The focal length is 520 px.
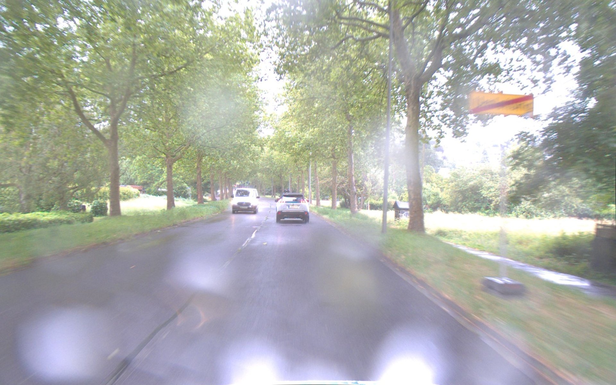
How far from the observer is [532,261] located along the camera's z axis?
904 inches

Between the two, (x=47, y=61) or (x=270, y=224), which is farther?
(x=270, y=224)

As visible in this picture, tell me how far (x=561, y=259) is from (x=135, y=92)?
22.5m

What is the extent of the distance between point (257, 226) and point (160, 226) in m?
4.96

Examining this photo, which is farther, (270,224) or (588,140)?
(270,224)

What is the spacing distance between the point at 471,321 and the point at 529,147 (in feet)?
57.5

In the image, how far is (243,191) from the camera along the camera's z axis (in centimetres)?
4214

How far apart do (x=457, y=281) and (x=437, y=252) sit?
3941mm

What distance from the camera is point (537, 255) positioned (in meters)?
25.2

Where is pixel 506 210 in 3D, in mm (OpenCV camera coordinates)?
(26328, 2789, 70556)

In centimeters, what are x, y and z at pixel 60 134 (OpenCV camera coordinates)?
(-1652, -341, 3393)

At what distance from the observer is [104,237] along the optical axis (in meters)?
15.2

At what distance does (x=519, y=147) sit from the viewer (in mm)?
21158

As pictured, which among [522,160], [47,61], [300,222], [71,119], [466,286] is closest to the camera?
[466,286]

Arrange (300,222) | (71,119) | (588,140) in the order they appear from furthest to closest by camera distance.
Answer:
(71,119)
(300,222)
(588,140)

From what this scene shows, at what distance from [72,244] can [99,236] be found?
7.57 ft

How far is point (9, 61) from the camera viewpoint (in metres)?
15.4

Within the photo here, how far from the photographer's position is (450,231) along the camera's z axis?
113 ft

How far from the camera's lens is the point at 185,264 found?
1114 cm

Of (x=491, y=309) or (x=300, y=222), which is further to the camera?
(x=300, y=222)

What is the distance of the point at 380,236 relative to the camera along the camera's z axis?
661 inches

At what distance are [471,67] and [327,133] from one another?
33.2m

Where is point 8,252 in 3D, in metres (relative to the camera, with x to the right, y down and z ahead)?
(-6.17, 1.23, 10.50)
